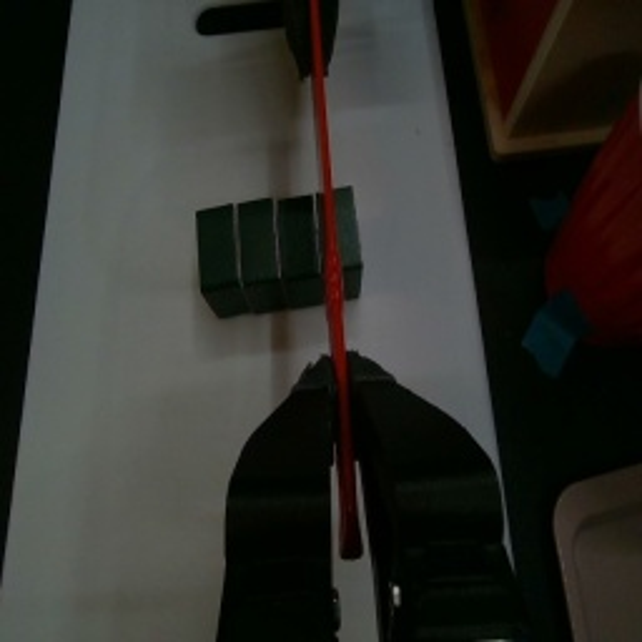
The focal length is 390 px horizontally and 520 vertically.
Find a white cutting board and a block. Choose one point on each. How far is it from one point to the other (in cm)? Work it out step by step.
White cutting board: pixel (141, 405), depth ≈ 23.5 cm
Block: pixel (216, 239), depth ≈ 21.7 cm
Offset across the image ≈ 8.8 cm
Depth offset = 23.5 − 21.7 = 1.8 cm
Straight-line distance = √(offset across the image² + depth offset²) = √(8.8² + 1.8²) = 9.0 cm
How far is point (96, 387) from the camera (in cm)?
23.8
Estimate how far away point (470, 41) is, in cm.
29.1
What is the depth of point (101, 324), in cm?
24.8
